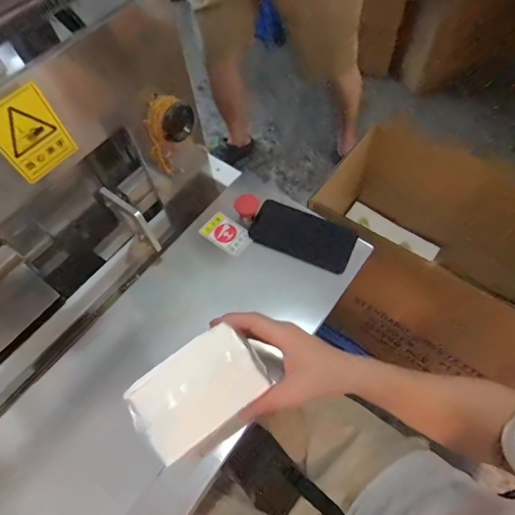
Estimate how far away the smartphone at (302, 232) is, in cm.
56.7
